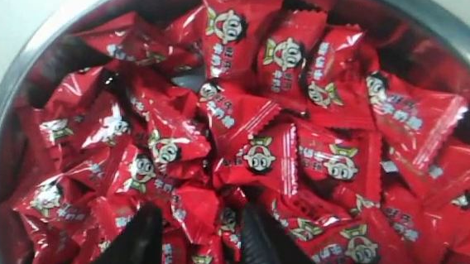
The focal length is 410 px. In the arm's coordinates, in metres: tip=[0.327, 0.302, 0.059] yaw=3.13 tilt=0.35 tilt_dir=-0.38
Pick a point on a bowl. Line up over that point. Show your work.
Bowl: pixel (423, 42)
Going straight down, the gripper lands at: (242, 172)
Error right in the image: about 0.060 m
Error up in the image: about 0.055 m
Image right, in the arm's axes = (cos(yaw), sin(yaw)) = (cos(3.13), sin(3.13)) = (-1.000, 0.012)
Image up, in the arm's axes = (-sin(yaw), cos(yaw)) = (-0.012, -1.000)
Move = error right * image right + error up * image up = 0.060 * (-1.000, 0.012) + 0.055 * (-0.012, -1.000) = (-0.061, -0.054) m
Target = tip + move = (0.327, 0.302) + (-0.061, -0.054) = (0.266, 0.248) m
Length of the move = sqrt((-0.061)^2 + (-0.054)^2) = 0.081 m
Lined up to begin with (within 0.02 m)? 0.081 >= 0.02, so no
